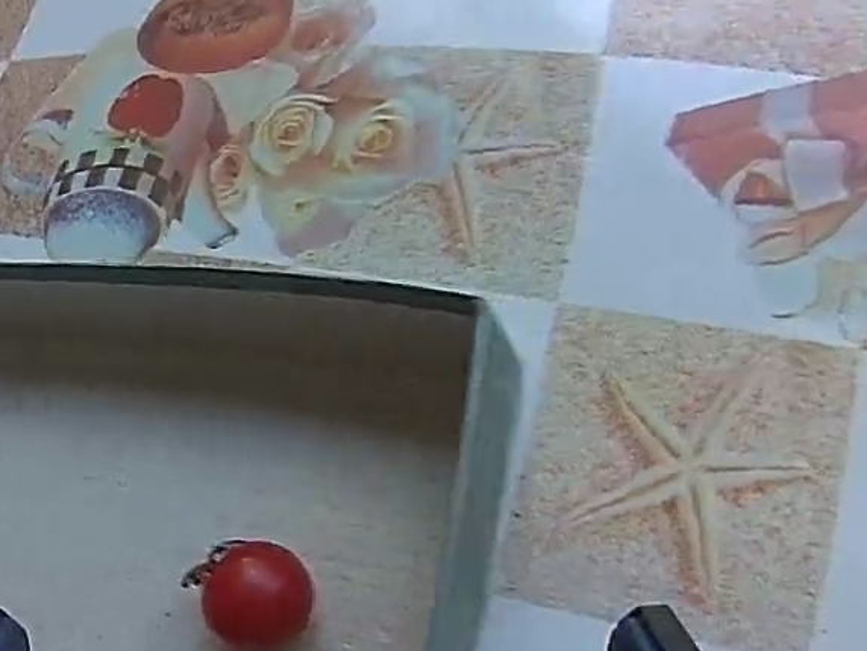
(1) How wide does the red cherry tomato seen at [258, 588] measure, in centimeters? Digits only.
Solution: 2.3
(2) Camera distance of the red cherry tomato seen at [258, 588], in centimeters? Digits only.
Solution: 17.9
